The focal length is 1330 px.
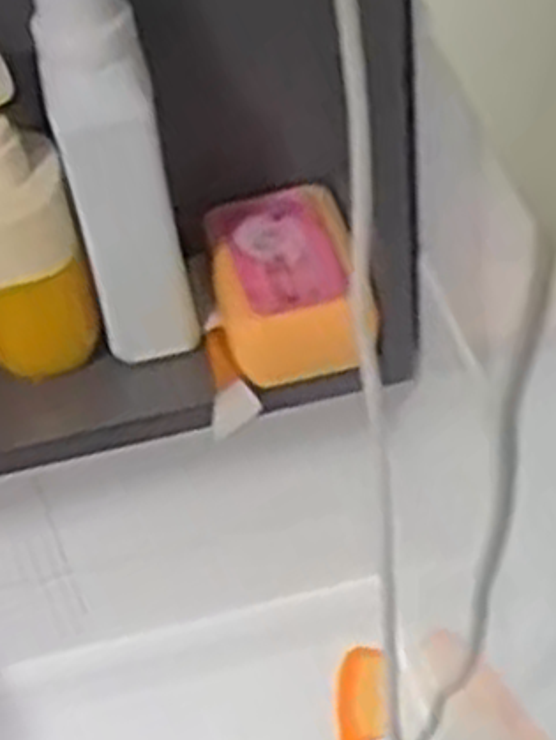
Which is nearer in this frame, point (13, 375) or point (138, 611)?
point (13, 375)

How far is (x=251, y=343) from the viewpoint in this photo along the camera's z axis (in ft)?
2.08

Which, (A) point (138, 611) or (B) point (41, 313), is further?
(A) point (138, 611)

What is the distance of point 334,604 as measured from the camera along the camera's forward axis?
0.94m

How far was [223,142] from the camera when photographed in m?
0.85

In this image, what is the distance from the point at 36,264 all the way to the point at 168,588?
1.102 feet

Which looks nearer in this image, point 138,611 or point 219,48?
point 219,48

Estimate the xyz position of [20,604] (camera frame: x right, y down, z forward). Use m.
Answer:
(-0.176, 0.160, 0.894)

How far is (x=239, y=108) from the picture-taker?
2.726 feet

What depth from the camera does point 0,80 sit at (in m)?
0.57

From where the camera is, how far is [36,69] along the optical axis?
0.62m

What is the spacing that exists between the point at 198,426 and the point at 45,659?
350mm

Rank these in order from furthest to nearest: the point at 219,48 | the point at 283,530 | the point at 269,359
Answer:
the point at 283,530 > the point at 219,48 > the point at 269,359

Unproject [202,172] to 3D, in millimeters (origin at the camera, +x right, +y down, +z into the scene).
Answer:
(-48, -123, 869)

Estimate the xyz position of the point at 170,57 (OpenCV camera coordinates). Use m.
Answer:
(-0.058, -0.165, 0.740)

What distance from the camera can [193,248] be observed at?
0.72 metres

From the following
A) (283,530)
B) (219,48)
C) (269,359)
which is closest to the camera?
(269,359)

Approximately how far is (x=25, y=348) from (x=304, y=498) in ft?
0.85

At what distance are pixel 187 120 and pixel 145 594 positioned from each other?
0.32 m

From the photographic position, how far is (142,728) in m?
0.91

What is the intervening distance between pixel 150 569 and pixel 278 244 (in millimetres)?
317

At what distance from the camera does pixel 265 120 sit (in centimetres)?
85.9

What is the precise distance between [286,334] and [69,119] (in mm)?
137
